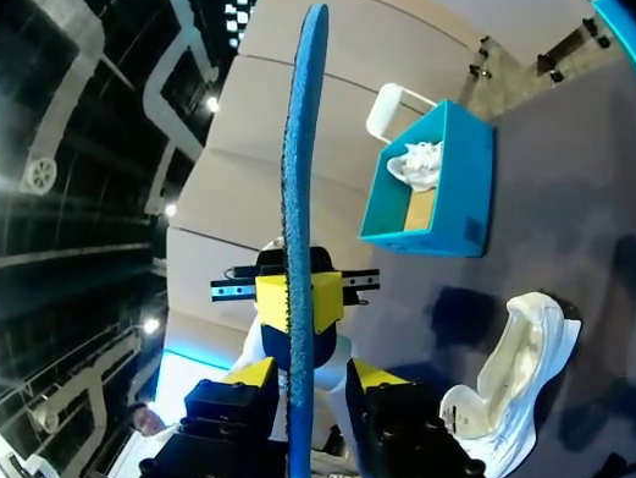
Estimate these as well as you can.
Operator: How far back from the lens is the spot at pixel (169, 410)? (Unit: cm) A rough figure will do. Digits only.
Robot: 156
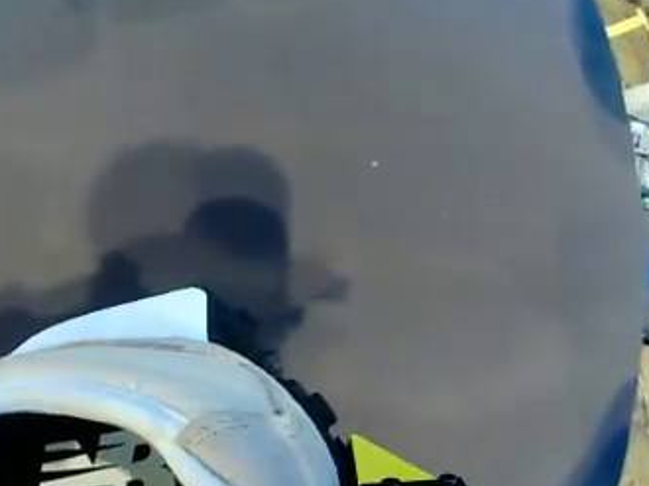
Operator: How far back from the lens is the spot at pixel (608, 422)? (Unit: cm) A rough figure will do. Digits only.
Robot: 33
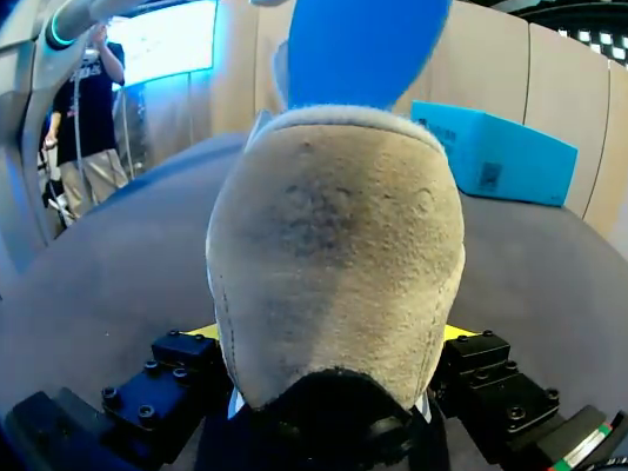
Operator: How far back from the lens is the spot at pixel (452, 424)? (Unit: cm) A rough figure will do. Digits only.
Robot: 8
